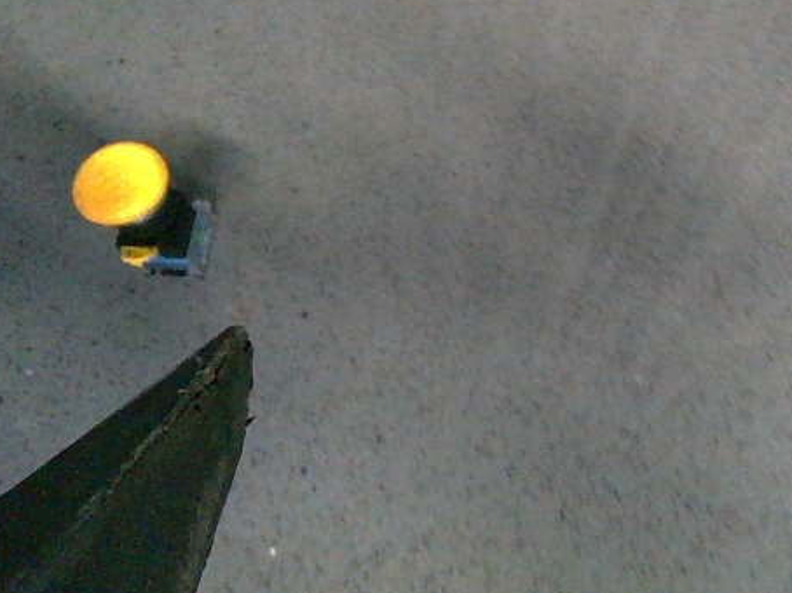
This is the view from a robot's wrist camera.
**Question:** Determine whether the yellow button near [121, 185] is within 7 in of the end-effector fingertips. Reply YES or NO.
**Answer:** NO

